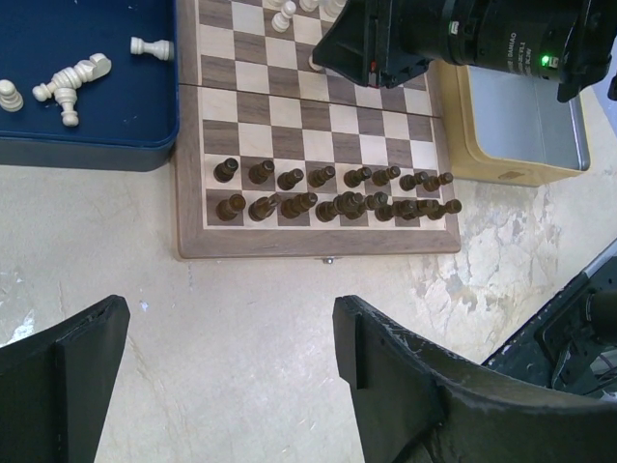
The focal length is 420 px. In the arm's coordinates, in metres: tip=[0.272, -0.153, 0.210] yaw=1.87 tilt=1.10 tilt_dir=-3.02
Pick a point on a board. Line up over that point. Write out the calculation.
Board: pixel (306, 120)
Spot straight below the gripper: (160, 321)
Offset right in the picture ~ 0.115 m
Offset up in the picture ~ 0.181 m
Picture right, in the arm's axes = (cos(yaw), sin(yaw)) = (cos(1.87), sin(1.87)) = (-0.295, 0.956)
Picture up, in the arm's axes = (-sin(yaw), cos(yaw)) = (-0.956, -0.295)
Move = offset right * picture right + offset up * picture up = 0.115 * (-0.295, 0.956) + 0.181 * (-0.956, -0.295) = (-0.207, 0.057) m
Target = tip + move = (0.272, -0.153) + (-0.207, 0.057) = (0.065, -0.096) m
Length of the move = sqrt((-0.207)**2 + 0.057**2) = 0.215 m
Lined up before the move (within 0.02 m)? 0.215 >= 0.02, so no
